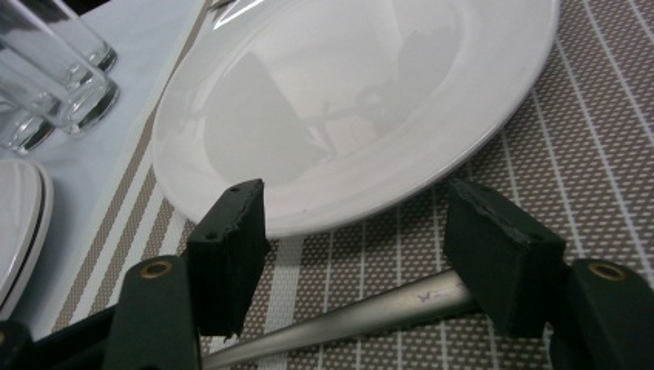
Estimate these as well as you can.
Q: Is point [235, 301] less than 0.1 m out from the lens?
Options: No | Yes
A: Yes
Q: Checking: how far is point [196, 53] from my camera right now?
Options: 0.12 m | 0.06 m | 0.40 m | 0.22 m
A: 0.22 m
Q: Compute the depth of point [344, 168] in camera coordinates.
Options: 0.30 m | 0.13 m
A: 0.13 m
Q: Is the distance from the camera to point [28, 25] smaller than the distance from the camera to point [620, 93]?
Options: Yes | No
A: No
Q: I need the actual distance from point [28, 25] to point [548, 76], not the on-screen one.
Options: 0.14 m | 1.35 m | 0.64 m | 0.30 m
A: 0.30 m
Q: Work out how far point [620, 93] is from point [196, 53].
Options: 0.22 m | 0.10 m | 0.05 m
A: 0.22 m
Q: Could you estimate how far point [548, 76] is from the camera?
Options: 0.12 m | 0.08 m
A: 0.12 m
